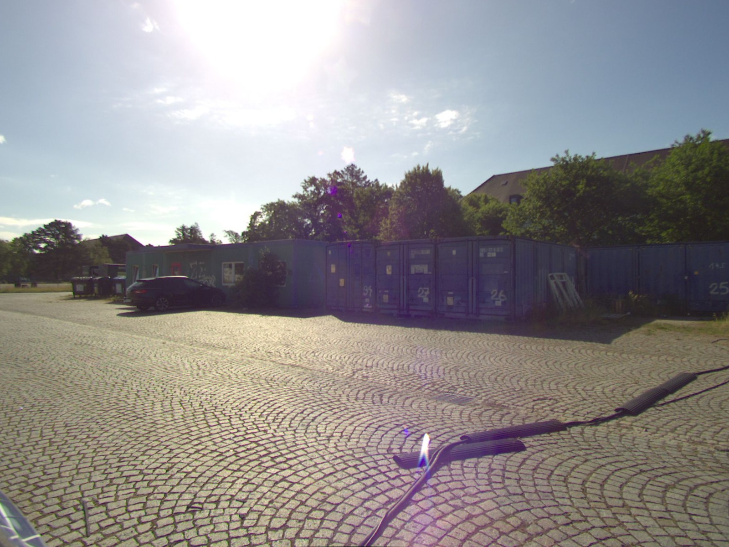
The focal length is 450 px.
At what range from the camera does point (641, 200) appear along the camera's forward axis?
27.5 meters

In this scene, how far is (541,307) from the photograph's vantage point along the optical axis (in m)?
15.1

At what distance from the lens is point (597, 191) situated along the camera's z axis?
30230mm

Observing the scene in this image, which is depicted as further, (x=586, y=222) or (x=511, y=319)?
(x=586, y=222)

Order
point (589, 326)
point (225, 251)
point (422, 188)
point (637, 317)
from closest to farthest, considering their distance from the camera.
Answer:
point (589, 326) < point (637, 317) < point (225, 251) < point (422, 188)

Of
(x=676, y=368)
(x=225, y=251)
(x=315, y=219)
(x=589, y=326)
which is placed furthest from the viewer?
(x=315, y=219)

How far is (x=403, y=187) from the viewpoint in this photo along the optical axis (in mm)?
46442

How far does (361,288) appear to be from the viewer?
16803 millimetres

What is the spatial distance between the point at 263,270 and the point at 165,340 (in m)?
8.16

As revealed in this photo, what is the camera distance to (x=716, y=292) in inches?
632

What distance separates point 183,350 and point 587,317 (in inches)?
446

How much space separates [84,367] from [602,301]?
1710 centimetres

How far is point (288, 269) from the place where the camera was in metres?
20.0

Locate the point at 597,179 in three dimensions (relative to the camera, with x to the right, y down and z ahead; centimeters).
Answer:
(1520, -594, 3002)

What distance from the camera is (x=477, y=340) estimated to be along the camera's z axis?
36.1 feet

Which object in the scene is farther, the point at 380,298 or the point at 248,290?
the point at 248,290

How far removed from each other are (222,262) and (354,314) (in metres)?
9.29

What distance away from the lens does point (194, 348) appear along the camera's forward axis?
407 inches

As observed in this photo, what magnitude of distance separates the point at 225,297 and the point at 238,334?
34.0ft

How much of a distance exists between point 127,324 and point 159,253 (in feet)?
28.1

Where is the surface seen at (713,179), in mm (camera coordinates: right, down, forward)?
(19679, -5137, 26094)

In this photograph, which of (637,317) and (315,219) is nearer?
(637,317)

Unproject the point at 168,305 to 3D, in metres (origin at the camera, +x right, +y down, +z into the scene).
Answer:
(-8.33, 1.30, 19.14)
